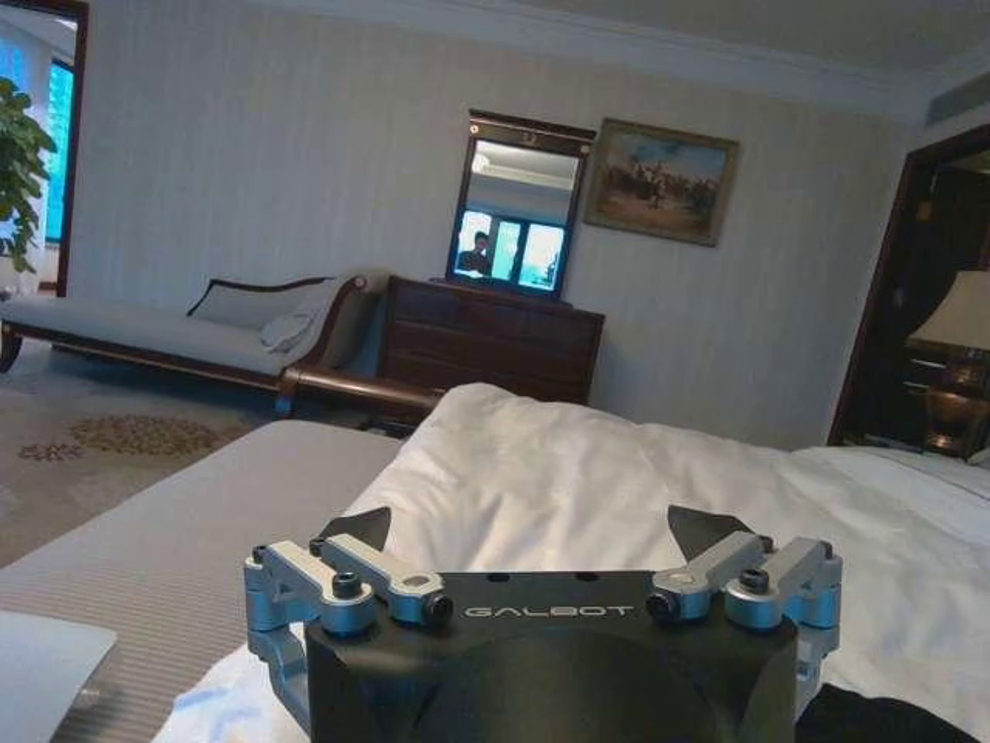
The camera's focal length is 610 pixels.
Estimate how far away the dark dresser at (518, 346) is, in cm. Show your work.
Real size ≈ 113.4 cm
Edge pixels: (386, 328), (596, 358)
Apparent size = √((596 − 386)² + (358 − 328)²) = 212 px
Distance from the camera = focal length × real size / apparent size = 610 × 113.4 / 212 = 326.3 cm
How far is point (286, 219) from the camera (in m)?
3.698
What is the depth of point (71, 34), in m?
3.576
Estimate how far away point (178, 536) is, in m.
0.980
